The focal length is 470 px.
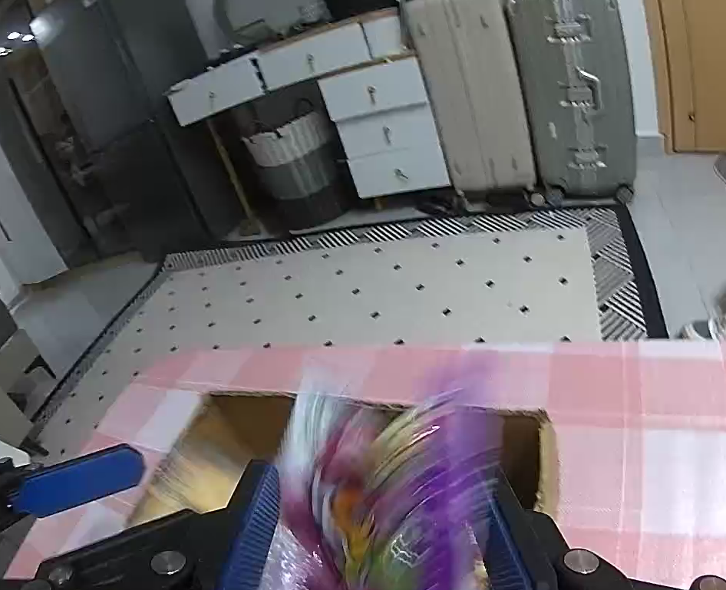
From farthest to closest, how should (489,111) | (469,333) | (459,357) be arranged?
(489,111) > (469,333) > (459,357)

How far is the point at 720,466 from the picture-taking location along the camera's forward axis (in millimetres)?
257

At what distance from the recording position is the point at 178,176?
2.171 m

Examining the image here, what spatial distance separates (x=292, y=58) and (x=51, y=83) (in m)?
1.503

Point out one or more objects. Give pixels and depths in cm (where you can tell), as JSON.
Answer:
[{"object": "purple snack bag", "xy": [397, 518]}, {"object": "patterned rug", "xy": [390, 286], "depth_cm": 164.7}]

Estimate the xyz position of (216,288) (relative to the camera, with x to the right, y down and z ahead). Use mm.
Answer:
(-659, -37, 2052)

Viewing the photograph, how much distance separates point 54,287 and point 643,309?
372.9 centimetres

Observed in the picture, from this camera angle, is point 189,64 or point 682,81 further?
point 189,64

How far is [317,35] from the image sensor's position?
1.688 meters

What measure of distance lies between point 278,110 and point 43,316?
6.781ft

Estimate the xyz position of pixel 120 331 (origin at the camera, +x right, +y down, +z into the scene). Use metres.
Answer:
(-1.156, 0.148, 2.036)

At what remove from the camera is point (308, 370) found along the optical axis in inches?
19.61

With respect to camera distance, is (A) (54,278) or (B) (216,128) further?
(A) (54,278)

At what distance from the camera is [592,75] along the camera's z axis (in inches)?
56.67

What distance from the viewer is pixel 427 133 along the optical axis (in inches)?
71.88

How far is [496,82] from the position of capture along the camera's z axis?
5.272ft

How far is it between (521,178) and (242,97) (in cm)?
121.9

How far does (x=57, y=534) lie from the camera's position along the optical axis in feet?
1.257
